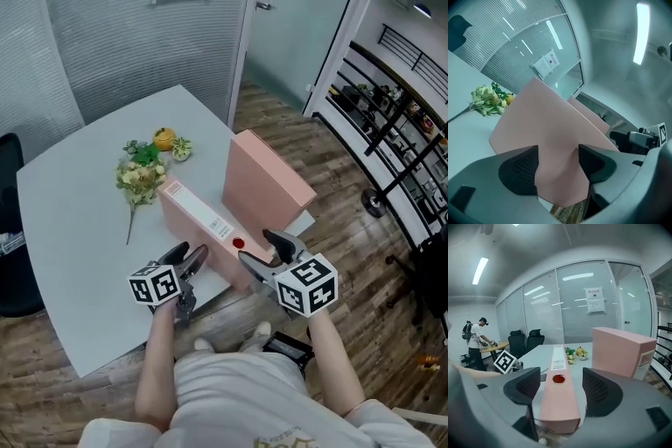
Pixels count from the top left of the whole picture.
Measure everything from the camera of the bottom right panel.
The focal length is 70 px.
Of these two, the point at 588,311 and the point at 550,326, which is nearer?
the point at 588,311

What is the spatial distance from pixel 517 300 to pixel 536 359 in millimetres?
2030

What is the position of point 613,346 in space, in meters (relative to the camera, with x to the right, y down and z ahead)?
(0.129, 0.025, 0.133)

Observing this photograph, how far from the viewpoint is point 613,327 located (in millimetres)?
1049

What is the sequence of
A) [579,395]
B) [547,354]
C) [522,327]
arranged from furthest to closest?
[522,327] → [547,354] → [579,395]

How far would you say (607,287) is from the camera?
900mm

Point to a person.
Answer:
[475,339]

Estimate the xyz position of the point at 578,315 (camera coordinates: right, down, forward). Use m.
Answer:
(0.363, -0.397, 1.232)

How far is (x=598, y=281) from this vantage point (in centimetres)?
93.0

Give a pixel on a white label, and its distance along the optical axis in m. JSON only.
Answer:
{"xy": [557, 358], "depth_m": 0.217}

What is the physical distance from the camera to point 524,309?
166.3 cm

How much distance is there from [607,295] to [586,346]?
1025 millimetres

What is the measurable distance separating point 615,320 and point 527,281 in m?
2.346

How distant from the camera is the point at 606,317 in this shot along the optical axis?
1.057 metres

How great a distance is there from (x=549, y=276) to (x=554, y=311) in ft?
2.890

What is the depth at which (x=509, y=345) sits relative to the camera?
5.320 ft

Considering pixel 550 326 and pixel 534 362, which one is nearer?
pixel 534 362

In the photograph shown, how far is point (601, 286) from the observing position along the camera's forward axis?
3.079 ft

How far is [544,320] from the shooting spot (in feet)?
4.933
